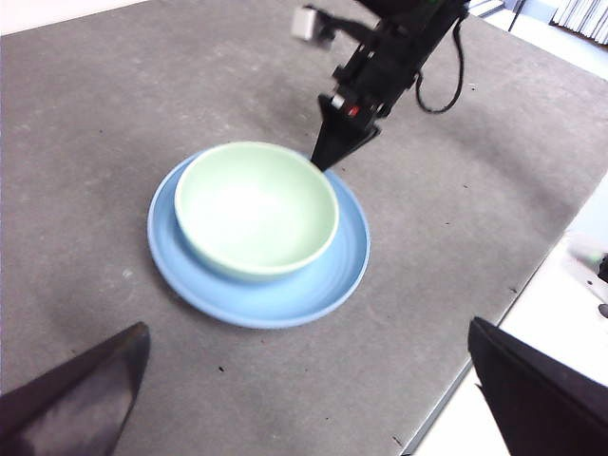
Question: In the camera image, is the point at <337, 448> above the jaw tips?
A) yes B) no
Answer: B) no

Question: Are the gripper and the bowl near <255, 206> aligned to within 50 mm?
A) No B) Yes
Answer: A) No

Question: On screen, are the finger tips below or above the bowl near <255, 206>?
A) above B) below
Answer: B) below

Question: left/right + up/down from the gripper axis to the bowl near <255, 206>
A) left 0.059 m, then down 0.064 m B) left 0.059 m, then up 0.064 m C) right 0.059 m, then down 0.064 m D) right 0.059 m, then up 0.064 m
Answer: A) left 0.059 m, then down 0.064 m

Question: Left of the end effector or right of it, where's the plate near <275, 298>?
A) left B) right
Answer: A) left

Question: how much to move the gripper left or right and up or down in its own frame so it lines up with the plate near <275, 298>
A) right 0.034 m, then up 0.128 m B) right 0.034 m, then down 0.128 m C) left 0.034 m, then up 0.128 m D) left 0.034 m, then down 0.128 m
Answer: D) left 0.034 m, then down 0.128 m

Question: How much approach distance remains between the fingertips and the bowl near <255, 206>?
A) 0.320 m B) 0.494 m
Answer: A) 0.320 m

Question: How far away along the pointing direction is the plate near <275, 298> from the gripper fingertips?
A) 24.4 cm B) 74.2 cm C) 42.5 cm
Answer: A) 24.4 cm

